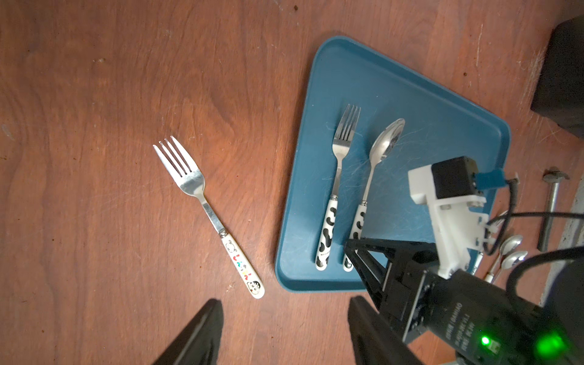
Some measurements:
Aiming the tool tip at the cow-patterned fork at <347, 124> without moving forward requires seven centimetres to the right and four centimetres up.
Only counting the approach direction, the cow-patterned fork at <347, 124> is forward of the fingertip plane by seventeen centimetres.
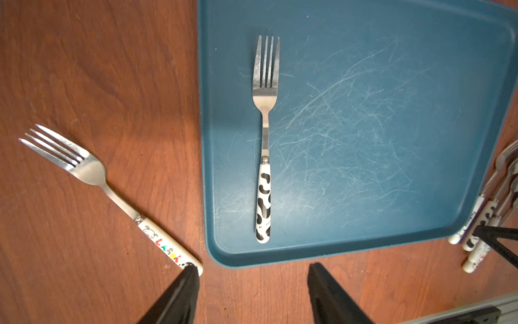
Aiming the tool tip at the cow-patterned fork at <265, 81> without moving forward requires one centimetre to the right and eight centimetres up.
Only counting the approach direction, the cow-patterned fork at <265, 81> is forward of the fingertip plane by eleven centimetres.
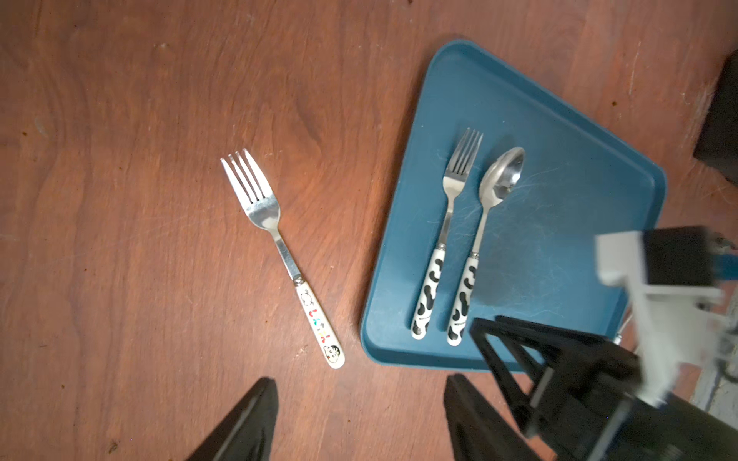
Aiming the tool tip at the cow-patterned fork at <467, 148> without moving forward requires nine centimetres to the right and five centimetres up.
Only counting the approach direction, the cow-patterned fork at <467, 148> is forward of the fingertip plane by eighteen centimetres.
